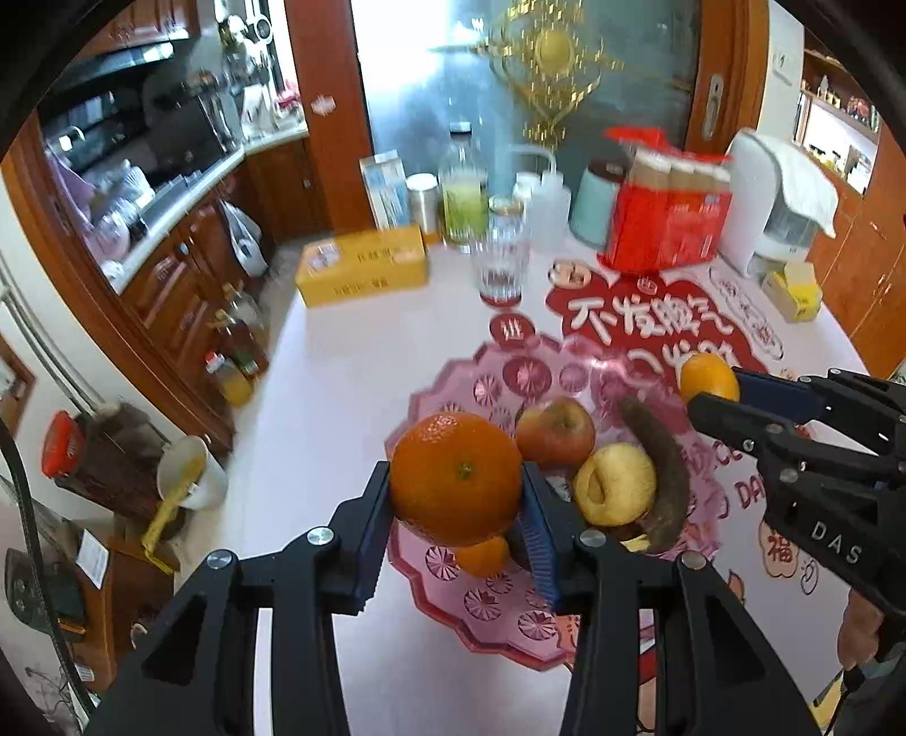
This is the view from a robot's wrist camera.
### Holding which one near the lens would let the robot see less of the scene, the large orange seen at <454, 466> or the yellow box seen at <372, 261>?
the yellow box

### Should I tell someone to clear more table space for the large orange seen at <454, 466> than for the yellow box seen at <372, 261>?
no

